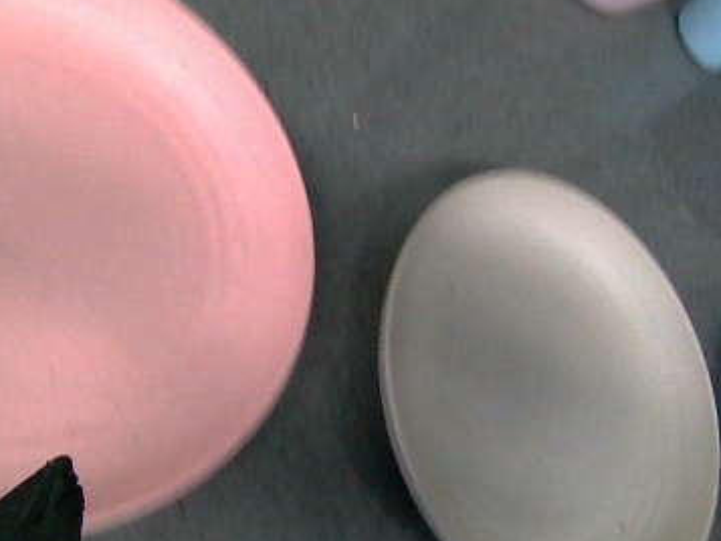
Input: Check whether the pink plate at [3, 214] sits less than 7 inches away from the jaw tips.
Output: no
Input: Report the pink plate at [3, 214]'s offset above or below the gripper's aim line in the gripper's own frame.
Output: down by 1.7 inches
